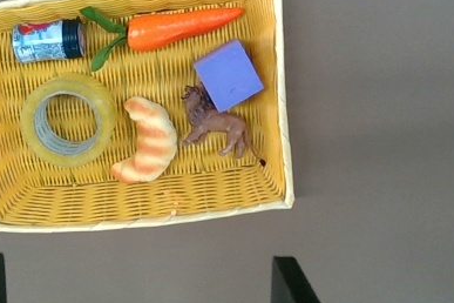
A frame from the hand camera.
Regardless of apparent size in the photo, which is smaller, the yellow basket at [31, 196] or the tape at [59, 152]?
the tape
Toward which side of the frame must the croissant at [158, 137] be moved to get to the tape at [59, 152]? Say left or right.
left
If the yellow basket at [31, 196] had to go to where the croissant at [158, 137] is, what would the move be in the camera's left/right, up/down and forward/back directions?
177 mm to the right, then 85 mm up, then 53 mm back
